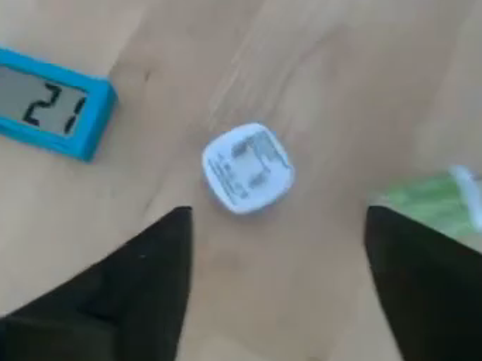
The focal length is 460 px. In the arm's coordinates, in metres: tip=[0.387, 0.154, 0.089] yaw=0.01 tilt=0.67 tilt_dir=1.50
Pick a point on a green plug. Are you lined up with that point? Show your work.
Green plug: at (434, 200)
Going straight down, the gripper lands at: (246, 252)
Offset right in the picture ≈ 0.069 m
Offset up in the picture ≈ 0.016 m
Picture right, in the arm's axes = (cos(yaw), sin(yaw)) = (cos(0.01), sin(0.01)) = (1.000, 0.010)
Picture up, in the arm's axes = (-sin(yaw), cos(yaw)) = (-0.010, 1.000)
Move = offset right * picture right + offset up * picture up = 0.069 * (1.000, 0.010) + 0.016 * (-0.010, 1.000) = (0.069, 0.017) m
Target = tip + move = (0.387, 0.154) + (0.069, 0.017) = (0.456, 0.171) m
Length of the move = sqrt(0.069^2 + 0.017^2) = 0.071 m
Lined up (within 0.02 m)? 0.071 >= 0.02, so no
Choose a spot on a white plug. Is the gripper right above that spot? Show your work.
White plug: at (248, 169)
Going straight down, the gripper lands at: (246, 252)
Offset right in the picture ≈ -0.001 m
Offset up in the picture ≈ 0.027 m
Picture right, in the arm's axes = (cos(yaw), sin(yaw)) = (cos(0.01), sin(0.01)) = (1.000, 0.010)
Picture up, in the arm's axes = (-sin(yaw), cos(yaw)) = (-0.010, 1.000)
Move = offset right * picture right + offset up * picture up = -0.001 * (1.000, 0.010) + 0.027 * (-0.010, 1.000) = (-0.001, 0.027) m
Target = tip + move = (0.387, 0.154) + (-0.001, 0.027) = (0.386, 0.181) m
Length of the move = sqrt((-0.001)^2 + 0.027^2) = 0.027 m
Lined up (within 0.02 m)? 0.027 >= 0.02, so no
